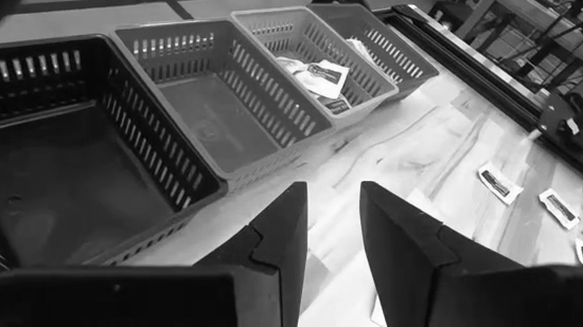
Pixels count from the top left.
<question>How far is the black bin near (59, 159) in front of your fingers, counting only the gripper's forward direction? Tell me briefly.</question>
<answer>Something like 11.0 centimetres.</answer>
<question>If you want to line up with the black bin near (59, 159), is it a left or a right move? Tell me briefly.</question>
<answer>Left, no doubt.</answer>
